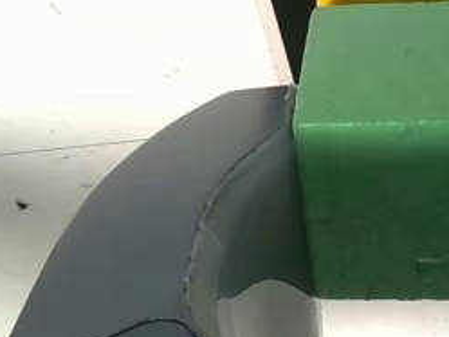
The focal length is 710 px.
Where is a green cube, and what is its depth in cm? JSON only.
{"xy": [428, 121], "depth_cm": 9.8}
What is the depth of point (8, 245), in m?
0.337
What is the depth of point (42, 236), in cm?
32.9
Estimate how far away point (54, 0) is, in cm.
24.6
